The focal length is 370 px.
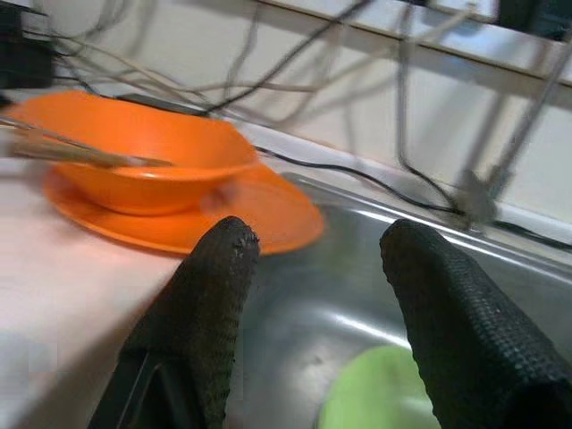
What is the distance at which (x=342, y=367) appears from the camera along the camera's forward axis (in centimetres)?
45.0

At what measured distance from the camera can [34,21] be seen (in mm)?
531

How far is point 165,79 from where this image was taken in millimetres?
567

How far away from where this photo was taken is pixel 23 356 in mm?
165

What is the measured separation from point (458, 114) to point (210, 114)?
352mm

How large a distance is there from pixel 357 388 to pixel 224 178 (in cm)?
29.5

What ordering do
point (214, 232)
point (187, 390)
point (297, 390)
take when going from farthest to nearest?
1. point (297, 390)
2. point (214, 232)
3. point (187, 390)

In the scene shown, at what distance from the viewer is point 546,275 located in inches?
17.23

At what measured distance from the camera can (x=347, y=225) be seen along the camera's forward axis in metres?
0.461

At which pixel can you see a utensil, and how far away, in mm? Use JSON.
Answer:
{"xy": [81, 154], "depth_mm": 205}

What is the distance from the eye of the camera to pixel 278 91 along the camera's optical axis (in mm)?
540

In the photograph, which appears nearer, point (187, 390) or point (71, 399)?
point (187, 390)

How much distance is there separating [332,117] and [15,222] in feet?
1.345

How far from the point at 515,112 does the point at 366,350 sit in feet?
1.210

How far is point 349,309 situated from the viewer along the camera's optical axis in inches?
19.81

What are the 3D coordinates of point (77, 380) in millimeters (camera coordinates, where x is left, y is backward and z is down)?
(93, -159, 73)

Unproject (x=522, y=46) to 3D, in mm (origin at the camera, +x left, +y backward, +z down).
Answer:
(-273, -420, -196)

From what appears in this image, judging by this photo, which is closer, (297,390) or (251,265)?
(251,265)
